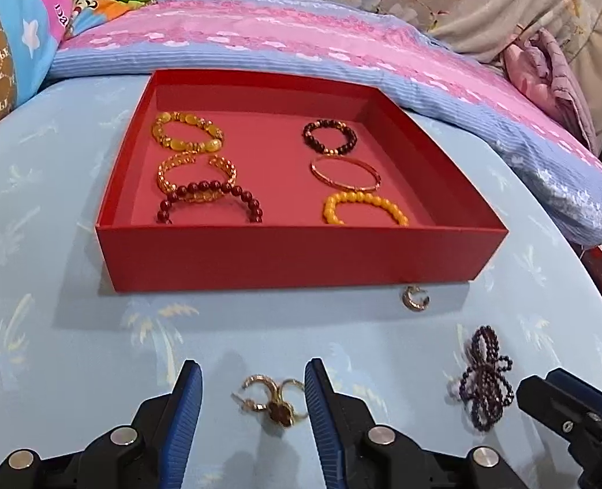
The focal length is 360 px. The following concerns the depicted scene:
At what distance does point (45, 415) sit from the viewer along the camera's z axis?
11.7 cm

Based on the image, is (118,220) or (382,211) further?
(382,211)

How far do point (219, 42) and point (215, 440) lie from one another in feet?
1.748

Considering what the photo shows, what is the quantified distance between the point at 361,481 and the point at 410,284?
175mm

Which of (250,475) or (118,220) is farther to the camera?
(118,220)

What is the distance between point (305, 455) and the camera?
0.450 feet

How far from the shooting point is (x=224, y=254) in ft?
0.555

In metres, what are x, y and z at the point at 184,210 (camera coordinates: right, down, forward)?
(-0.078, -0.024, 0.231)

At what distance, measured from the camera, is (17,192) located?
0.213 m

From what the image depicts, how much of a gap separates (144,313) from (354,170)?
0.220 meters

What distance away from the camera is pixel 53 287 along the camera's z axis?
0.546 feet

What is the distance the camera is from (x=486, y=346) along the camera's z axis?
190 mm

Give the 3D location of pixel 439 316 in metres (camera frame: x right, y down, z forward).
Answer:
(0.090, 0.044, 0.214)

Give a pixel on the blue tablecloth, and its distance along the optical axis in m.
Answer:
(21,340), 0.138 m

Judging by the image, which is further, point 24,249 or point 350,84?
point 350,84

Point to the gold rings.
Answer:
(275, 402)

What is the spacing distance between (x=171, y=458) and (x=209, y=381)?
0.088 meters

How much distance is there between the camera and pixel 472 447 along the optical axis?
0.152m

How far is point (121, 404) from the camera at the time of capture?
13.3 cm
